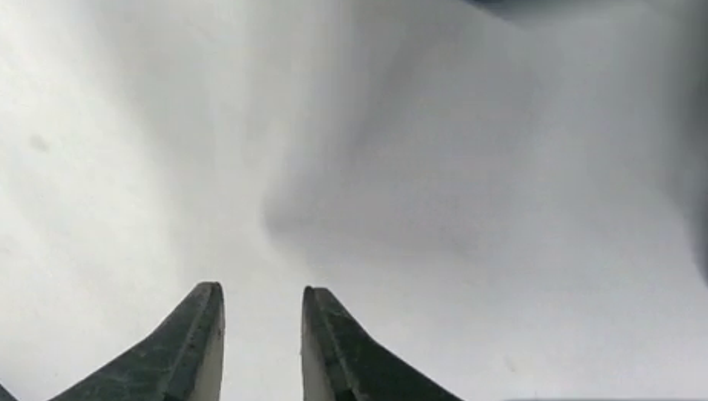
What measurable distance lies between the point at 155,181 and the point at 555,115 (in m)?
0.091

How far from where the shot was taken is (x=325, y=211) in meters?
0.160

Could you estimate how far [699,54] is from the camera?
11.9cm

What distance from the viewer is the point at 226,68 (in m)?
0.129

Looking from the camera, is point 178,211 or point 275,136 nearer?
point 275,136

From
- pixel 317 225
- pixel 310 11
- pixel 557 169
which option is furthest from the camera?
pixel 317 225

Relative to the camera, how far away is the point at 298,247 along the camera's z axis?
172 millimetres

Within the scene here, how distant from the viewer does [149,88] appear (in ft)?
0.442

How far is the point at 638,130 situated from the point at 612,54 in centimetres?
2.0

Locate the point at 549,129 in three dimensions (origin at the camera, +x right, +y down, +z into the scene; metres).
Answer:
(0.037, -0.014, 0.134)

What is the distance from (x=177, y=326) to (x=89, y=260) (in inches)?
3.65

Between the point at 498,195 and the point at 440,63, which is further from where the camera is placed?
the point at 498,195

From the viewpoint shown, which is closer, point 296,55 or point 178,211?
point 296,55

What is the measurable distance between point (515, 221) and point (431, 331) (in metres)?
0.054

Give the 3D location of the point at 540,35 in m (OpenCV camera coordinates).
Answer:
(0.031, -0.028, 0.118)

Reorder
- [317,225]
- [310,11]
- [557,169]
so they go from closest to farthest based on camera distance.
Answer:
[310,11]
[557,169]
[317,225]

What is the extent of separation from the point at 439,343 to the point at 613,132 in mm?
92

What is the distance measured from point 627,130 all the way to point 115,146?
0.108 meters

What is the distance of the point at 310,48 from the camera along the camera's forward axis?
124 millimetres

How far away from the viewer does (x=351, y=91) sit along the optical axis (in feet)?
0.431

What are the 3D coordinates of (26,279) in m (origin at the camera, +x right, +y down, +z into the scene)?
(-0.104, 0.025, 0.200)

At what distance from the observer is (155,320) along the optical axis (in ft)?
0.695

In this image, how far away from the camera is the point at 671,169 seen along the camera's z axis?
0.459ft
